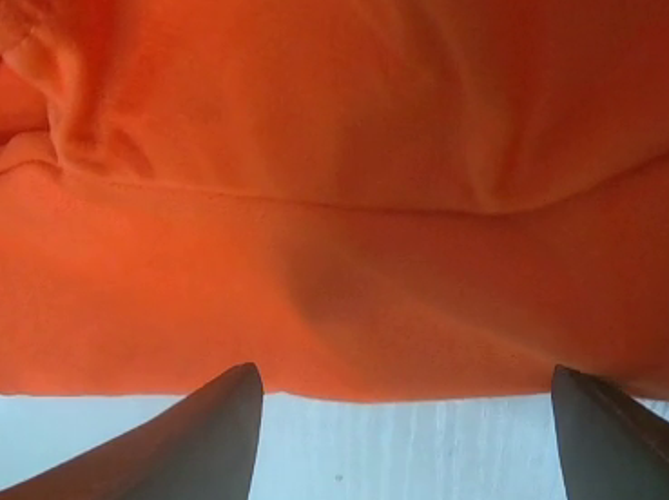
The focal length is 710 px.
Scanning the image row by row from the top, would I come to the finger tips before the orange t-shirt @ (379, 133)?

No.

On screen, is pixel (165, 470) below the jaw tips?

Yes.

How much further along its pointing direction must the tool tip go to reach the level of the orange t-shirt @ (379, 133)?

About 3.0 centimetres.

